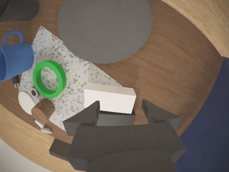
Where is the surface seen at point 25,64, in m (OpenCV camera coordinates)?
(-0.230, -0.056, 0.185)

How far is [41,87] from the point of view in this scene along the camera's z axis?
231 mm

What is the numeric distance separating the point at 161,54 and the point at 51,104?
13.26 inches

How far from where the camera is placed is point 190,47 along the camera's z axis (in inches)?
8.41

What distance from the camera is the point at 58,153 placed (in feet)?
3.870

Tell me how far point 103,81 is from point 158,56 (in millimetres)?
149

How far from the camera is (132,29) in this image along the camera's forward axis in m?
0.196

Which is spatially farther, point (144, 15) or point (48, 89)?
point (48, 89)

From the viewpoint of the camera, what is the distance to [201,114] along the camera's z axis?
0.926 feet

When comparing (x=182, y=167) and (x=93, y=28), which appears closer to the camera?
(x=93, y=28)

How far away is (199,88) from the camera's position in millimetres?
263

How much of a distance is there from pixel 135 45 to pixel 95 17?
0.358ft

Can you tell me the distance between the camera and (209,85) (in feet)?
0.853

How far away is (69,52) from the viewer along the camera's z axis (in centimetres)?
21.8

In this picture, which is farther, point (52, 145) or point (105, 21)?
point (52, 145)

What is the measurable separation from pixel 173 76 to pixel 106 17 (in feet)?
0.750

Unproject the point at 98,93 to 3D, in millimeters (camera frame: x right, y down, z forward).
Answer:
(-35, 16, 212)
